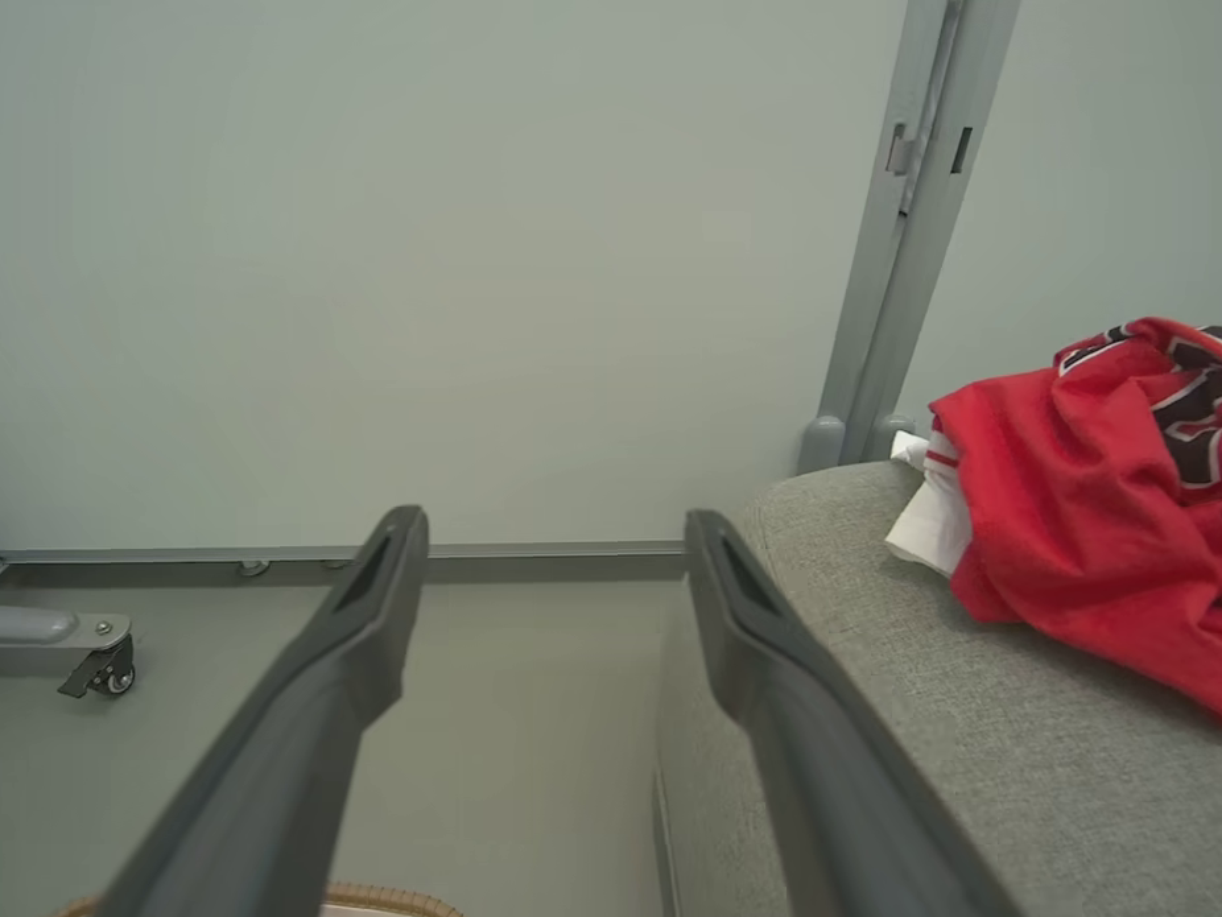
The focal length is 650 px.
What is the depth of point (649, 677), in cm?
67.7
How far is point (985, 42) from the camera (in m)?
0.480
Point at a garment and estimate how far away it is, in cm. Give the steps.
Pixel: (1127, 515)
Endpoints: (1080, 648), (1216, 328)
Apparent size = sqrt((1216 - 1080)**2 + (648 - 328)**2) = 348 px
Actual size ~ 12.3 cm
Distance = focal length * actual size / apparent size = 650 * 12.3 / 348 = 23.0 cm
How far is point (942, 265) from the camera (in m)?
0.571
